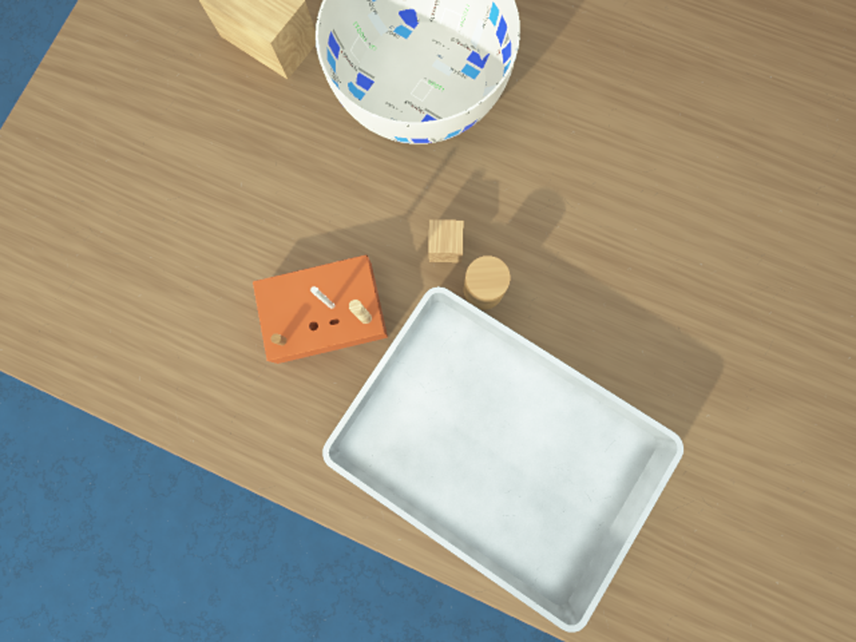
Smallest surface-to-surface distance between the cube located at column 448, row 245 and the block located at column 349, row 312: 50 mm
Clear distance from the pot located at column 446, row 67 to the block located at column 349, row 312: 101 mm
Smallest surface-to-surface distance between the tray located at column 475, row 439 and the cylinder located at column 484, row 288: 7 mm
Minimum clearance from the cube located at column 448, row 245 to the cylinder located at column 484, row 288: 14 mm
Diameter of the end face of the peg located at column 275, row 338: 8 mm
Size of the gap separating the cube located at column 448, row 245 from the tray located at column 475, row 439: 32 mm
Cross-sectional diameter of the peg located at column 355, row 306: 9 mm
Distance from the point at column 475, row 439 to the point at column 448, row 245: 161 mm
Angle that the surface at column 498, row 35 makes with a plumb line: 21 degrees
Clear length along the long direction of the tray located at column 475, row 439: 217 mm
